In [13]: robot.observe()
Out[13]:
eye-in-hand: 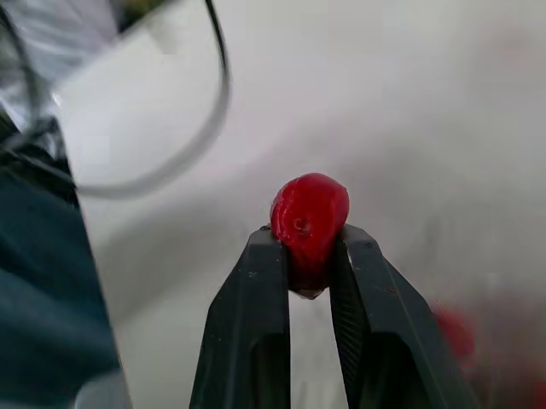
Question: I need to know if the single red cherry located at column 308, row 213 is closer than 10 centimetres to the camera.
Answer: Yep.

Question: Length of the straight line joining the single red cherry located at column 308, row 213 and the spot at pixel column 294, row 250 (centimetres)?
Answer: 0.9 centimetres.

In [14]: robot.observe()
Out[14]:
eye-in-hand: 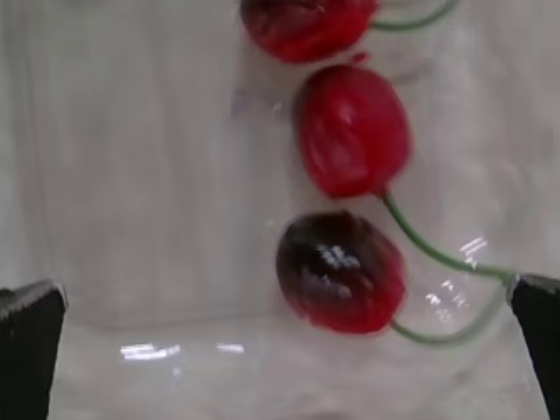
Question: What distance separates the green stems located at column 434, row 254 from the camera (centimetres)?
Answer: 17.9 centimetres.

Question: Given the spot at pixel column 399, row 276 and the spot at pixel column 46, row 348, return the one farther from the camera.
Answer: The spot at pixel column 399, row 276.

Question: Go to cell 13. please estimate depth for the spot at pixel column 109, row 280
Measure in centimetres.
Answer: 28.7 centimetres.

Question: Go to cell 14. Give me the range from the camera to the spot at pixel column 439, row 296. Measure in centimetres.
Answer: 17.8 centimetres.

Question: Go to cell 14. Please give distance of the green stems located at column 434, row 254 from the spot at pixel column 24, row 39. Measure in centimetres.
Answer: 11.7 centimetres.

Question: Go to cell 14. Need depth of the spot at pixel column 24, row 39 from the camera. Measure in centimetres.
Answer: 15.9 centimetres.

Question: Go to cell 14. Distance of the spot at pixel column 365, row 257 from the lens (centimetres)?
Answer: 14.7 centimetres.

